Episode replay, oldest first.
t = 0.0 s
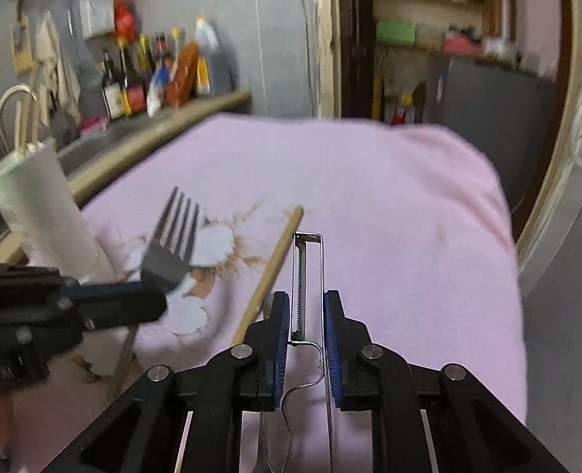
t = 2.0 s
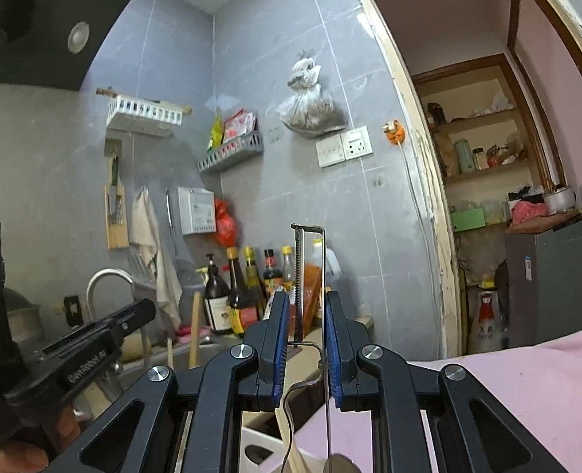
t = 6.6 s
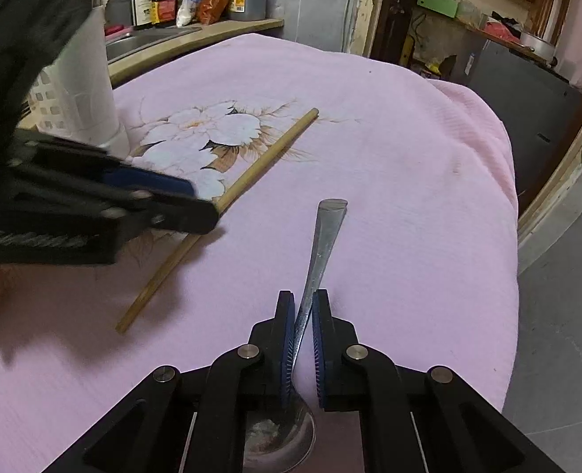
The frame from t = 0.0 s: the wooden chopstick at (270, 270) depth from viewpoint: 20.2 centimeters
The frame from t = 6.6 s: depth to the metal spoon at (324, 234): 15.5 centimeters
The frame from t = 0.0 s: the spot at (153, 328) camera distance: 16.7 centimeters
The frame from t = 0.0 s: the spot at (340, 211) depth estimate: 24.6 centimeters
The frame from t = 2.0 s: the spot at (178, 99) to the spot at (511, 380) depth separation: 69.1 centimeters
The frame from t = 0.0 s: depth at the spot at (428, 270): 18.3 centimeters
